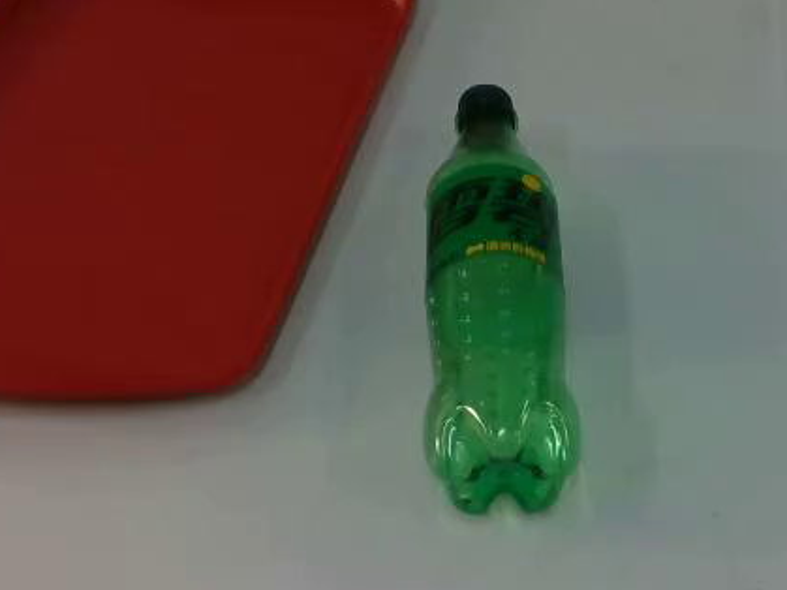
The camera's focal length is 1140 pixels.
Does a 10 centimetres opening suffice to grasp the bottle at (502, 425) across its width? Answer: yep
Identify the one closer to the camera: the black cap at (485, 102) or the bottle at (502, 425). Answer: The bottle is in front.
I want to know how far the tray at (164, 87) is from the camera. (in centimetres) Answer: It's 65.4 centimetres away.
